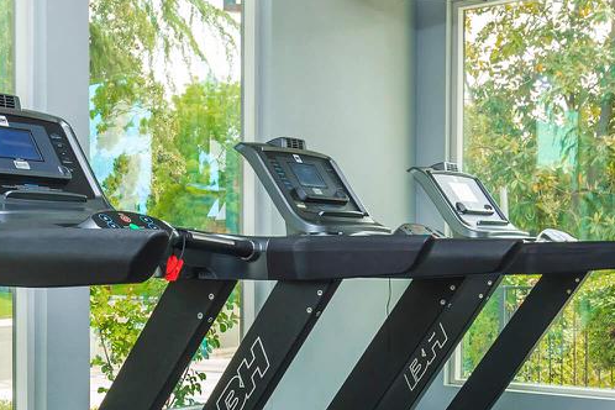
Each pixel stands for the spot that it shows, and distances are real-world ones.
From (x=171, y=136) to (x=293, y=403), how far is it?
139 centimetres

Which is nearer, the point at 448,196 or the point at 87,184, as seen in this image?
the point at 87,184

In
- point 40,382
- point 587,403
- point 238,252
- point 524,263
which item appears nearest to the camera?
point 238,252

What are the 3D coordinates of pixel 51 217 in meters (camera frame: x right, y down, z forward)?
(-0.61, 0.03, 2.50)

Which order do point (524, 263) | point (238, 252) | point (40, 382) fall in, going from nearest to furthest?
point (238, 252) < point (524, 263) < point (40, 382)

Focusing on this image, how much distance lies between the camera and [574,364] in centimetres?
486

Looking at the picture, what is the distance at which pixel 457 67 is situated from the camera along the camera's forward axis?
540cm

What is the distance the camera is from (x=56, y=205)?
104 inches

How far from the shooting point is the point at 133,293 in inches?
166

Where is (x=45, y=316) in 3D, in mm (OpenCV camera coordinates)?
(-944, 404, 3840)

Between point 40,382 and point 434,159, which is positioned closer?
point 40,382

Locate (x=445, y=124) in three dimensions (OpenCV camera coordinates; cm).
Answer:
(76, -45, 536)

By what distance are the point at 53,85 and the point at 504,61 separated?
244 cm

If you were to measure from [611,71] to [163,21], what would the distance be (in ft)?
7.16

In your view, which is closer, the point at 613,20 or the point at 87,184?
the point at 87,184

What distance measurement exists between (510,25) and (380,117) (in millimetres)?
867

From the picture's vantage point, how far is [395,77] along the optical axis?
212 inches

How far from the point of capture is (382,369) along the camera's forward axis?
3.56m

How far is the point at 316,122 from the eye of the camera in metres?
4.88

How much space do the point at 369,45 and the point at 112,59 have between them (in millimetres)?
1549

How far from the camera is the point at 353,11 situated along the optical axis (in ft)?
16.8

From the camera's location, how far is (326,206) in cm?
360

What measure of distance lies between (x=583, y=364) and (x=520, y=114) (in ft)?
4.44
